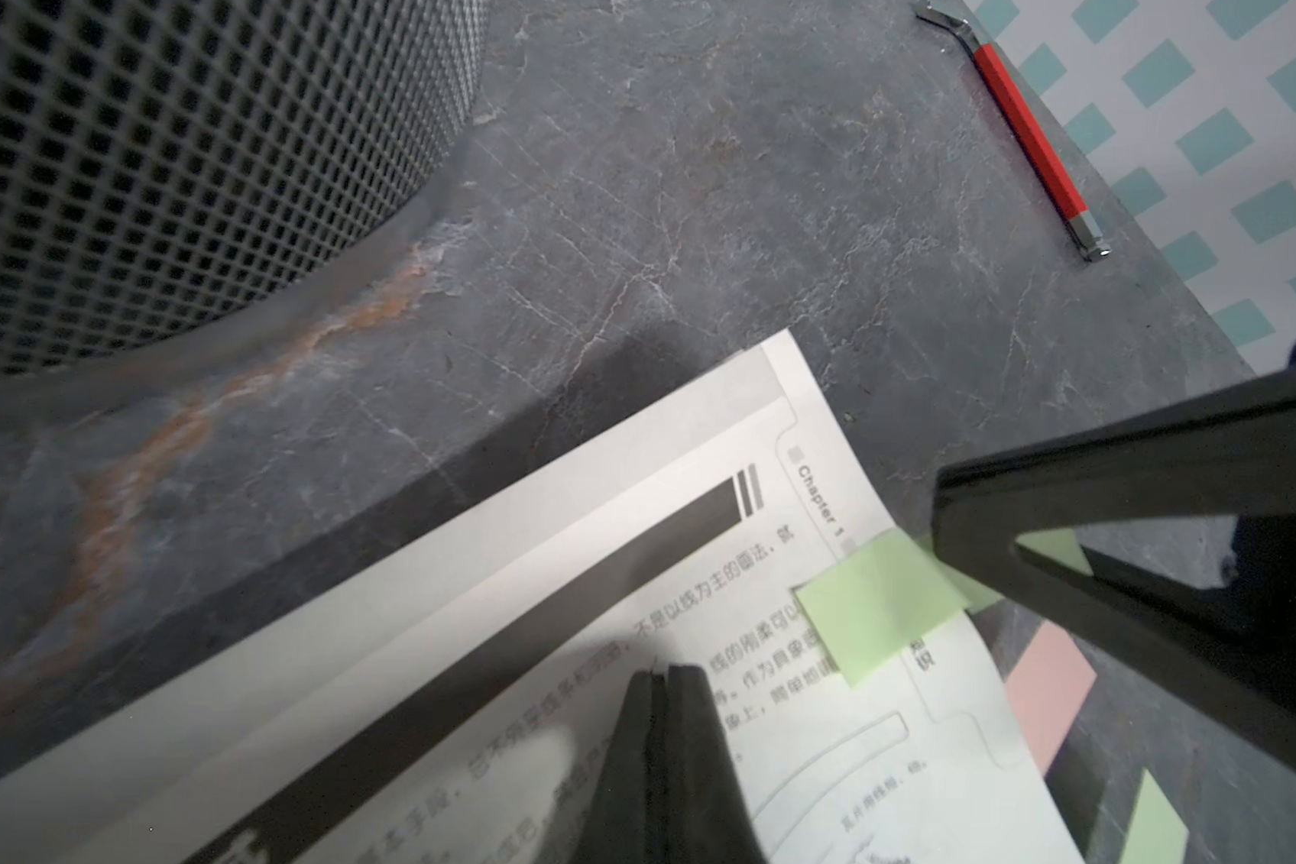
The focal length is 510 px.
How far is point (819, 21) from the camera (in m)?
0.271
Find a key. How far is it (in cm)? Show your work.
Position in the image: (1029, 134)
Endpoints: (940, 9), (1109, 253)
Span in the image = √((1109 − 940)² + (253 − 9)²) = 297 px
Actual span ≈ 18.1 cm
Depth = focal length × actual span ÷ span in the image = 510 × 18.1 ÷ 297 = 31.1 cm
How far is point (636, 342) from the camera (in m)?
0.145
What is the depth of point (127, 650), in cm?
8.2
